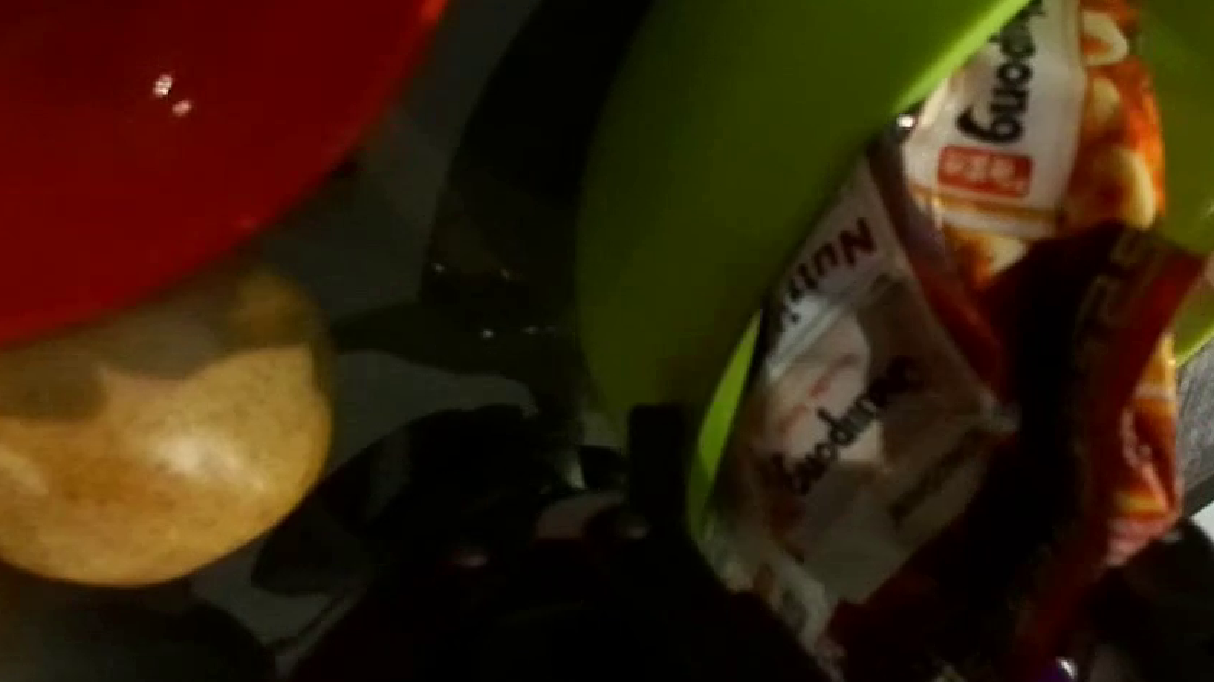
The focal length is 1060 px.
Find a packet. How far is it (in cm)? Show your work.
Location: (950, 465)
Edge pixels: (845, 186), (1177, 475)
Size in the image = √((1177 − 845)² + (475 − 186)²) = 440 px
True size ≈ 5.1 cm
Distance from the camera = focal length × true size ÷ size in the image = 1060 × 5.1 ÷ 440 = 12.3 cm
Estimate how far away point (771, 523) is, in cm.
14.6
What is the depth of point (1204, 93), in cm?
25.3
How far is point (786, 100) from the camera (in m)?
0.137
